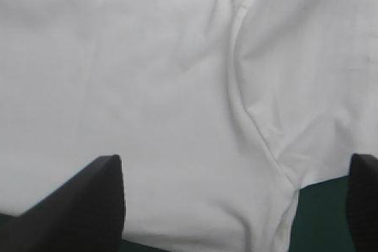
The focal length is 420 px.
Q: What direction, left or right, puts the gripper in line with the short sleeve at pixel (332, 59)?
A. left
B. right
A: B
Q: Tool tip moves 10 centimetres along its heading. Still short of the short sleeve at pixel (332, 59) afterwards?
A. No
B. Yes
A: B
